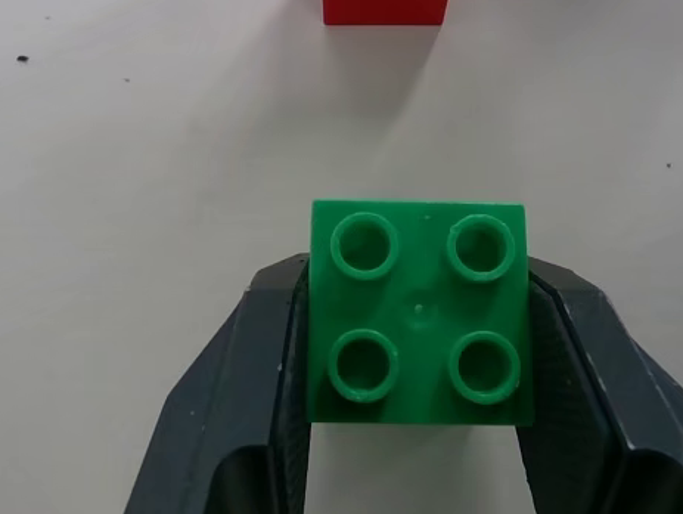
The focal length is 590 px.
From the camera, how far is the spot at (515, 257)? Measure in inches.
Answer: Roughly 3.2in from the viewpoint.
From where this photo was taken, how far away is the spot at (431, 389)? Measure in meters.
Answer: It's about 0.079m away.
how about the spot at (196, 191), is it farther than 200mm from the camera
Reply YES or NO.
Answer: NO.
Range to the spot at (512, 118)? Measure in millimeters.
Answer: Depth: 137mm.
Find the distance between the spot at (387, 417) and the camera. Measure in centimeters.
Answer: Approximately 7.8cm.
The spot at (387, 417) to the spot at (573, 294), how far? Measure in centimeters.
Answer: Roughly 3.0cm in a straight line.
